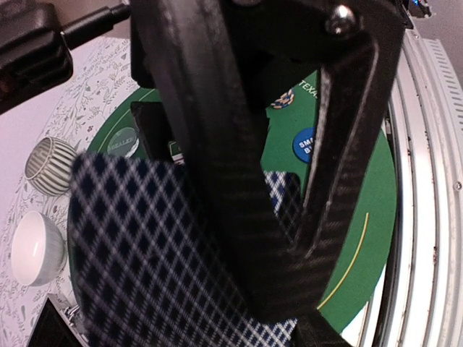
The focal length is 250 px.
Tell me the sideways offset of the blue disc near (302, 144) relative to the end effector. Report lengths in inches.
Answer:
right: 3.3 in
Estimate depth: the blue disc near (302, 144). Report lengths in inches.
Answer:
about 10.9 in
